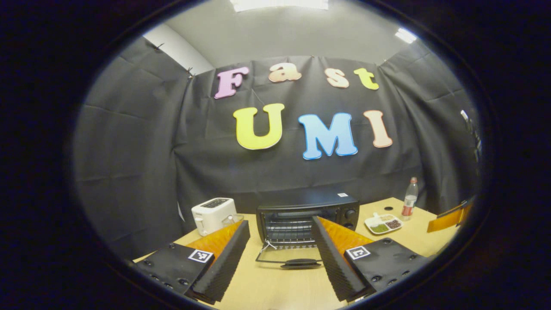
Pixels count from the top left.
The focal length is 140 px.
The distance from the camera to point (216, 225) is 19.6 inches.
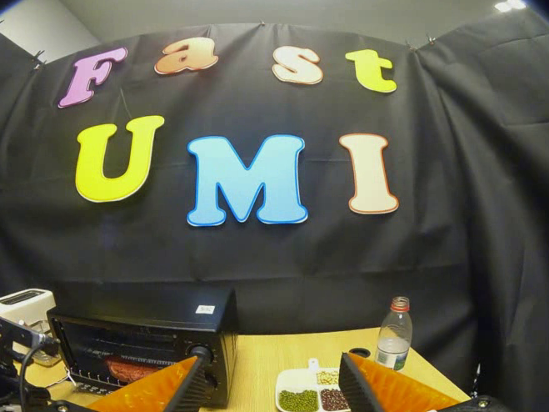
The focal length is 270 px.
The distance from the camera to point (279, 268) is 26.5 inches.
